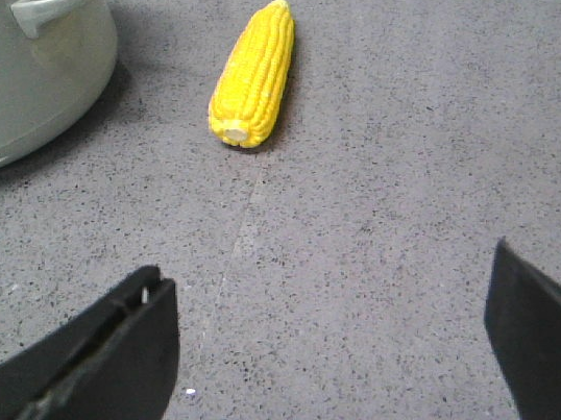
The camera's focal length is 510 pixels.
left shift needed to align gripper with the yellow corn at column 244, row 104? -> yes
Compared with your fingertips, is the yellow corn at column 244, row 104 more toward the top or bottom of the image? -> top
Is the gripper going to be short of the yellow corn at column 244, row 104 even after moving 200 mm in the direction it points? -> yes
